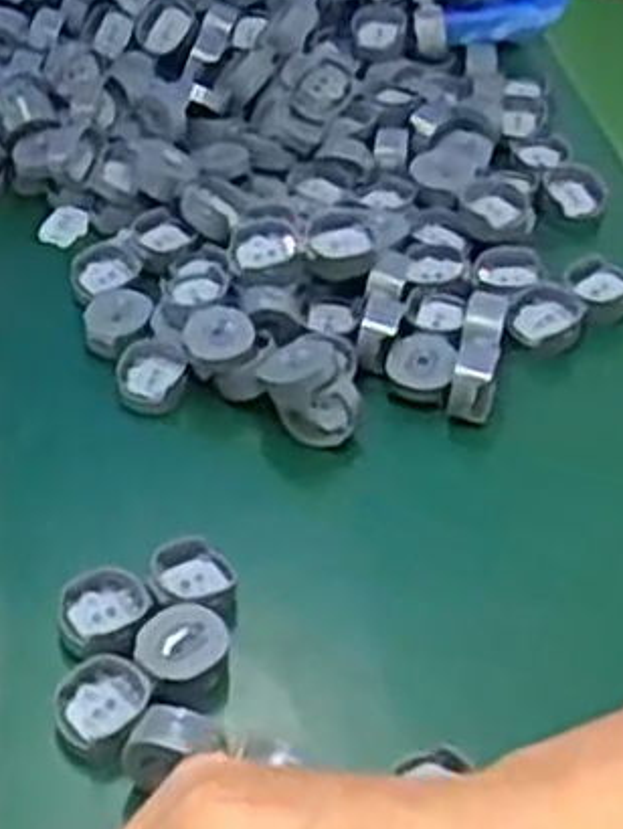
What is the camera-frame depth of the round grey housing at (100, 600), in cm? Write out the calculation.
Edge pixels: (60, 604), (152, 604)
True size parallel to the image plane ≈ 2.9 cm
Size in pixels = 152 - 60 = 92 px
Focal length ≈ 1430 px
Distance = focal length × true size / size in pixels = 1430 × 2.9 / 92 = 45.1 cm
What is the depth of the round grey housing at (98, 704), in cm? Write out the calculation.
Edge pixels: (103, 654), (103, 767)
True size parallel to the image plane ≈ 3.4 cm
Size in pixels = 767 - 654 = 113 px
Distance = focal length × true size / size in pixels = 1430 × 3.4 / 113 = 43.0 cm
